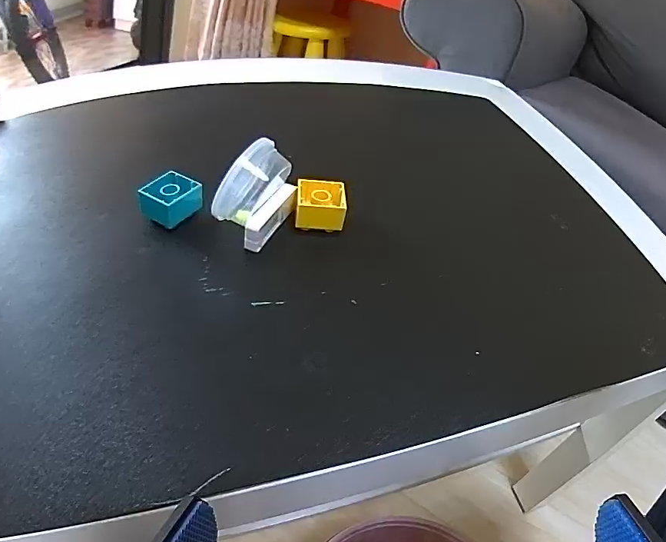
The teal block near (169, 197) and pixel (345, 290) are 13.1 cm apart.
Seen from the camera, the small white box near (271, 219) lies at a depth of 29.7 cm.
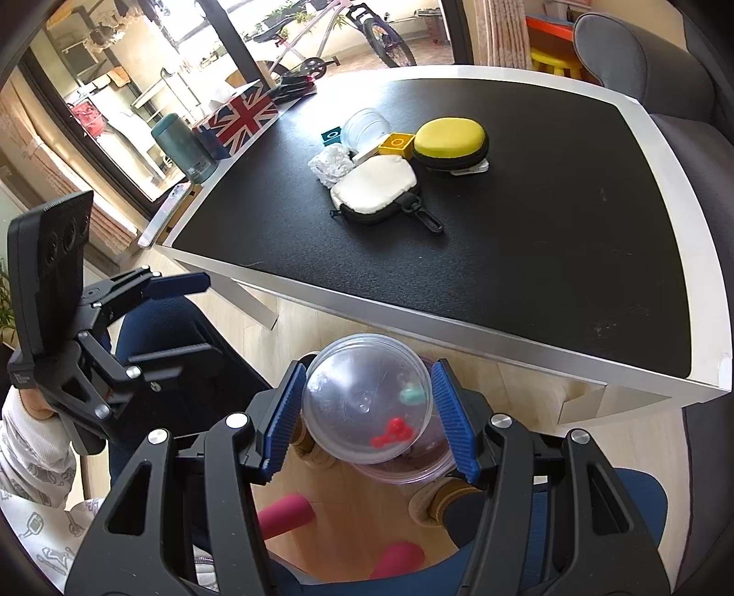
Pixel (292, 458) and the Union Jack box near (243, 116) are 77.1 cm apart.
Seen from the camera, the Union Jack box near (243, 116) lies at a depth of 43.8 cm.
